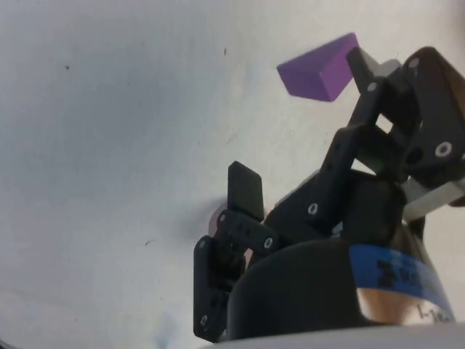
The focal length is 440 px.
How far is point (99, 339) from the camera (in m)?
0.657
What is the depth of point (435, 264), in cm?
54.2
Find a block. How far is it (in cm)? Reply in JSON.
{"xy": [320, 69], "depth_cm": 30.0}
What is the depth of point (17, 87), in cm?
33.2
